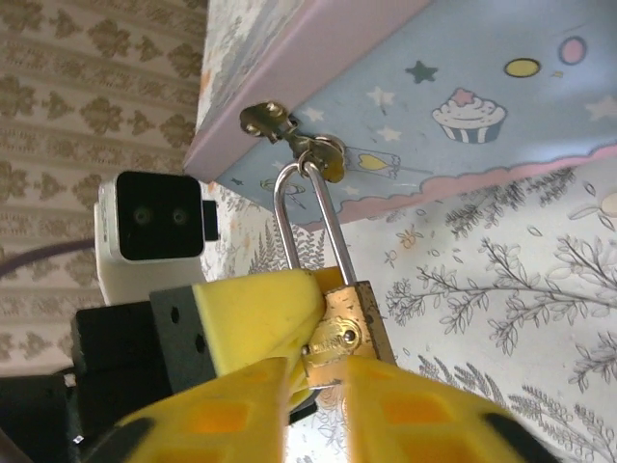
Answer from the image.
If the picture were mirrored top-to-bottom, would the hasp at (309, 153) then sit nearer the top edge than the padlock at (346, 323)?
no
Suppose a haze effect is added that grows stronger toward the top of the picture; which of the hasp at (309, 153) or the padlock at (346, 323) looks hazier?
the hasp
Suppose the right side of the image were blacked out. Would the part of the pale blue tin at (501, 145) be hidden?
yes
